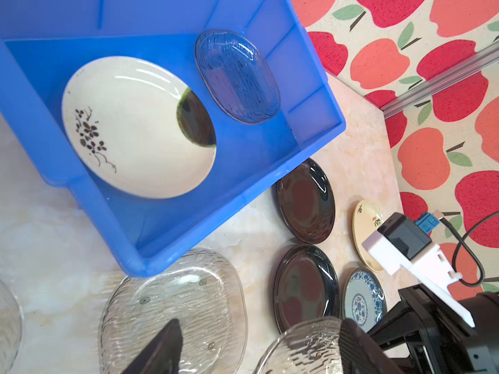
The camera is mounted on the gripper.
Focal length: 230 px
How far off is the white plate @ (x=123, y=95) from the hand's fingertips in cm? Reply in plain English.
Around 26.7cm to the white plate @ (x=123, y=95).

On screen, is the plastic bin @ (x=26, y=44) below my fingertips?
No.

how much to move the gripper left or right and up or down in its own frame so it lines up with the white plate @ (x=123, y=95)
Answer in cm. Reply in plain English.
Go 14.8cm left and 7.1cm up.

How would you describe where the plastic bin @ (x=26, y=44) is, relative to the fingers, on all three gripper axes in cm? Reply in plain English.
Head 21.9cm left, 11.4cm up and 19.4cm forward.

